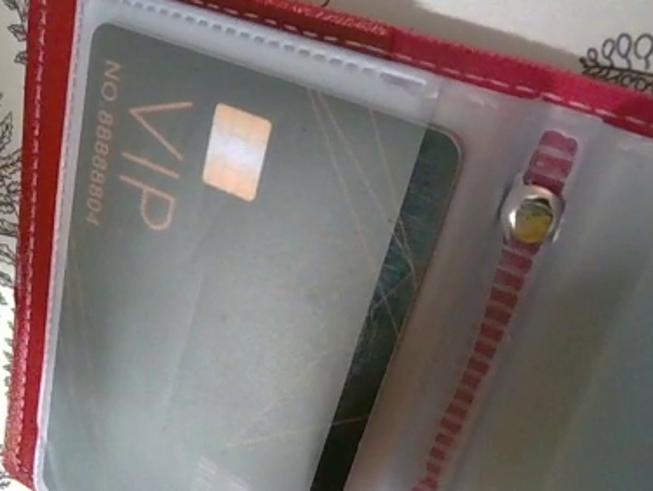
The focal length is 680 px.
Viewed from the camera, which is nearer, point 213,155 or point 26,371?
point 213,155

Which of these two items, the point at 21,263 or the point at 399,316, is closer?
the point at 399,316

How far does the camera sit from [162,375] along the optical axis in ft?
0.348

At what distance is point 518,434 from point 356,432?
0.83 inches

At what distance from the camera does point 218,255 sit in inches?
3.77

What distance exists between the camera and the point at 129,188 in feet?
0.329

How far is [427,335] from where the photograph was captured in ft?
0.284

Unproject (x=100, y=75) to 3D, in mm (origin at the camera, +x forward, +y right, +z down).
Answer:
(99, -33, -25)

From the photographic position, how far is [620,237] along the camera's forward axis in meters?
0.078

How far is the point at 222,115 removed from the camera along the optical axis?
91mm

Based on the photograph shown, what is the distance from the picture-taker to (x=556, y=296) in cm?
8.2

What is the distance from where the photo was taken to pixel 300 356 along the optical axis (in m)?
0.094

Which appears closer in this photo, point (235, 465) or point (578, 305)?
point (578, 305)

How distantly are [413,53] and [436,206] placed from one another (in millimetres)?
18

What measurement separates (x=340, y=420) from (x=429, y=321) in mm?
20

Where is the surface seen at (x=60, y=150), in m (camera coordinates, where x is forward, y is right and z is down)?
(0.108, -0.043, -0.015)
